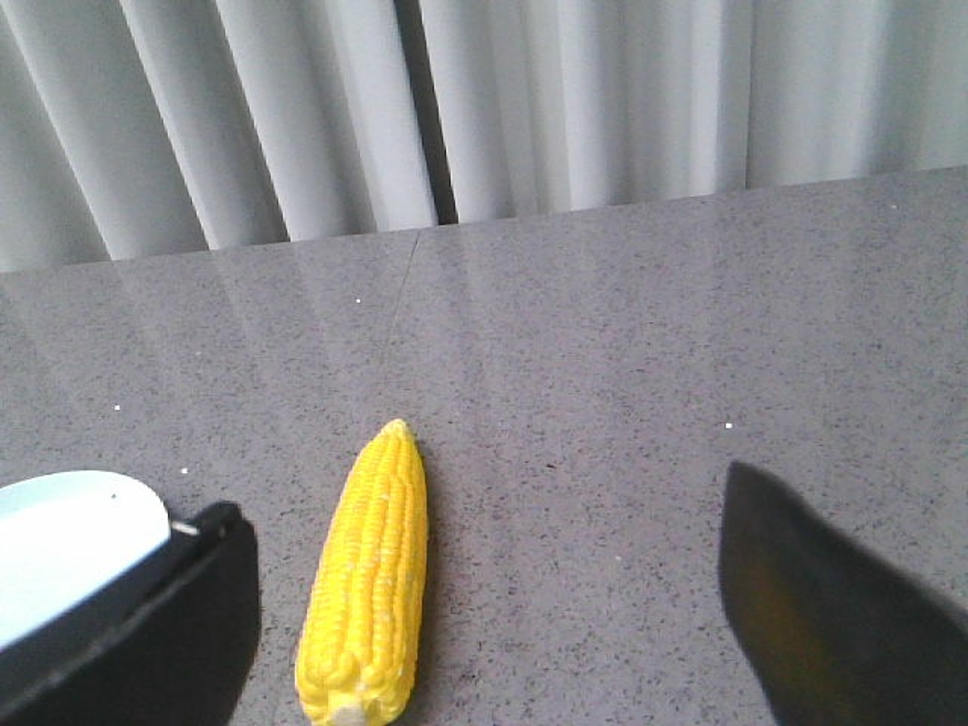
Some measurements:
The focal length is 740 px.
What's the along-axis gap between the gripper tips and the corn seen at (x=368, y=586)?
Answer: 16.0 centimeters.
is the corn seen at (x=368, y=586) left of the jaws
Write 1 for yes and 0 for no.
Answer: 1
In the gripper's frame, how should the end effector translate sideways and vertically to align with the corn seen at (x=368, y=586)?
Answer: Left 5.1 centimeters; down 13.4 centimeters.
